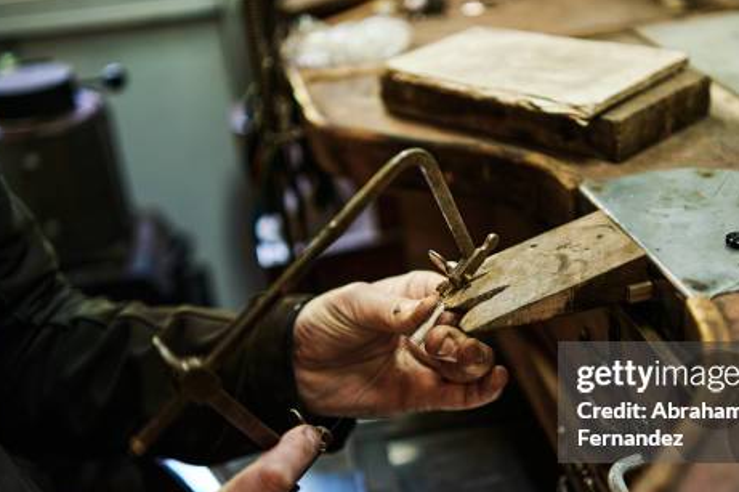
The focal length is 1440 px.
Input: Which is farther out, the metal tool at pixel x=207, y=366 or the wooden block at pixel x=555, y=127?
Output: The wooden block.
Input: What's the biggest dimension of the wooden block at pixel x=555, y=127?
Output: 216 mm.
Input: At what distance from the camera does the metal plate on bench at pixel x=723, y=210 appear?
Output: 867 mm.
